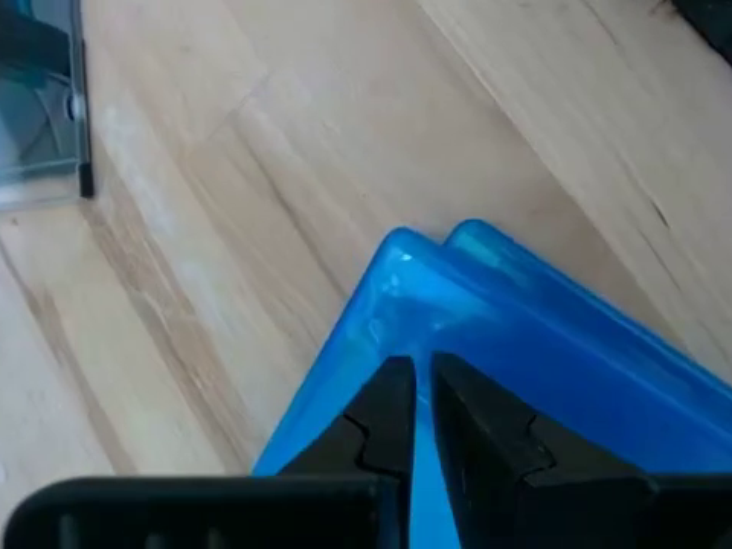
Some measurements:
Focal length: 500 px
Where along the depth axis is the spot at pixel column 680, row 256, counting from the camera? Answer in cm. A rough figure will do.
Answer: 12 centimetres
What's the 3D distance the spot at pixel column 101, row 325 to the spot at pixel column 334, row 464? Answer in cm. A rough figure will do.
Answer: 16 centimetres
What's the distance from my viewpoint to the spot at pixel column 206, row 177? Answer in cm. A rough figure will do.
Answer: 17 centimetres
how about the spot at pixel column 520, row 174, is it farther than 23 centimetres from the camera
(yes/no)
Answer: no
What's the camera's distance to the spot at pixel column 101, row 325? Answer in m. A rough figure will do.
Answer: 0.19 metres
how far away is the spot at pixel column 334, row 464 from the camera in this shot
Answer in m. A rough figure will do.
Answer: 0.06 metres
